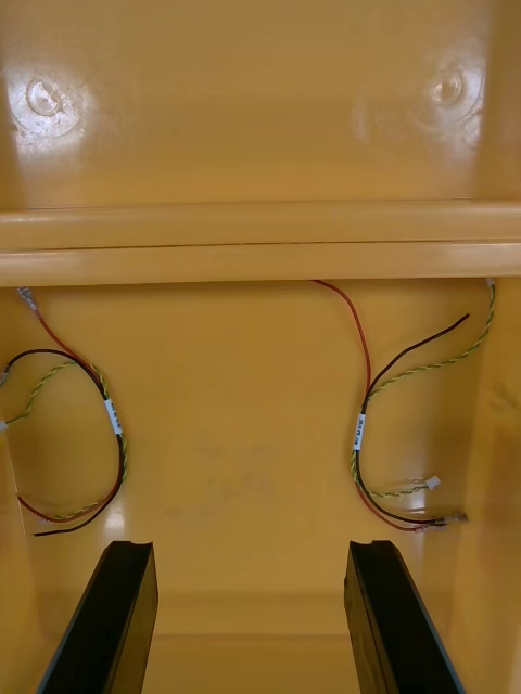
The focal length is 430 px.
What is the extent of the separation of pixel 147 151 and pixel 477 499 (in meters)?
0.29

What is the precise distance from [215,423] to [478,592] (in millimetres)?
205

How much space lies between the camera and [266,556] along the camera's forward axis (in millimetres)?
298

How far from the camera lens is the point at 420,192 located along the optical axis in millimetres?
234

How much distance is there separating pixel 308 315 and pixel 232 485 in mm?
123

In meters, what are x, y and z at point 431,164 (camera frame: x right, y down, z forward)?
(0.098, -0.099, 0.230)

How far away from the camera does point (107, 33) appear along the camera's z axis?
214mm

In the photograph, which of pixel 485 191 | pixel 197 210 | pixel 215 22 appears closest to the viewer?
pixel 197 210

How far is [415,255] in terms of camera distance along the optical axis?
0.18 m

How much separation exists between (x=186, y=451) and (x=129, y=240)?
0.489ft

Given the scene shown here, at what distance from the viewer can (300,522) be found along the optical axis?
0.29 m

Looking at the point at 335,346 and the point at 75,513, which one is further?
the point at 75,513

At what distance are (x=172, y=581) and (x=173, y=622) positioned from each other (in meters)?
0.04

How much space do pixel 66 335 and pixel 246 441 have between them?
0.421 feet

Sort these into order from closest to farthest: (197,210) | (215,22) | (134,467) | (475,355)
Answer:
(197,210), (215,22), (475,355), (134,467)

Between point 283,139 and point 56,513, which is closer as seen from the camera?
point 283,139

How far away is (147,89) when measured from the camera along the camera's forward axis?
0.723 ft

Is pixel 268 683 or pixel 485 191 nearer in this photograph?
pixel 485 191

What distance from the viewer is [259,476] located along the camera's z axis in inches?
11.07

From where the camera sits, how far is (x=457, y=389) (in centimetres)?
26.4

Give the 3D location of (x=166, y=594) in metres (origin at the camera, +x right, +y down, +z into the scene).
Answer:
(-0.061, 0.180, 0.308)

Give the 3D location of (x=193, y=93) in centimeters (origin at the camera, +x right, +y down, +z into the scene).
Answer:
(-3.0, -13.2, 22.1)

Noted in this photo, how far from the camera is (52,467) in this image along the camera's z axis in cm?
28.0
